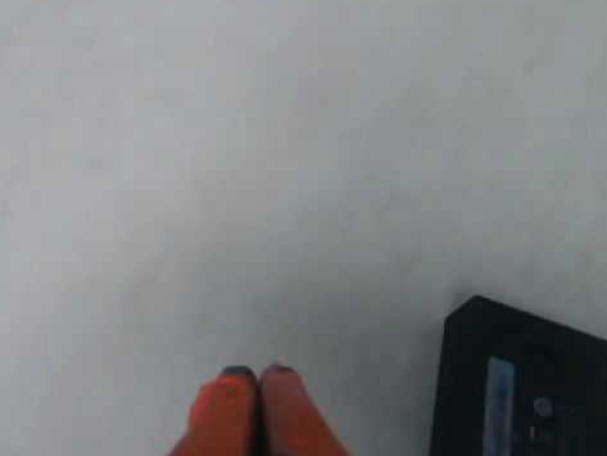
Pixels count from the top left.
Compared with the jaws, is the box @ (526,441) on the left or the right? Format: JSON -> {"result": "right"}
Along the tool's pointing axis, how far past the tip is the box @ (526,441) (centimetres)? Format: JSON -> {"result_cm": 5.7}
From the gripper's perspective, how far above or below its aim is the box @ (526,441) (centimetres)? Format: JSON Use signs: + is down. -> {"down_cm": 5.0}
